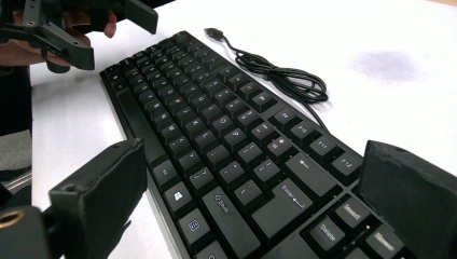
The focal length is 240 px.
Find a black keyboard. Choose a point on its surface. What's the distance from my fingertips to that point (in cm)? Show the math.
Where the fingertips would meet: at (246, 143), depth ~ 11.2 cm
Black keyboard: at (254, 179), depth ~ 15.6 cm
Ahead = object depth - fingertip depth = 15.6 - 11.2 = 4.4 cm
Right of the fingertips ~ 0.9 cm
Down from the fingertips ~ 2.7 cm
Total distance = sqrt(ahead**2 + right**2 + down**2) = sqrt(4.4**2 + 0.9**2 + 2.7**2) = 5.2 cm
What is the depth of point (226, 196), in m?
0.149
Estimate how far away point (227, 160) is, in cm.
17.0
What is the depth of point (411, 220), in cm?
6.7
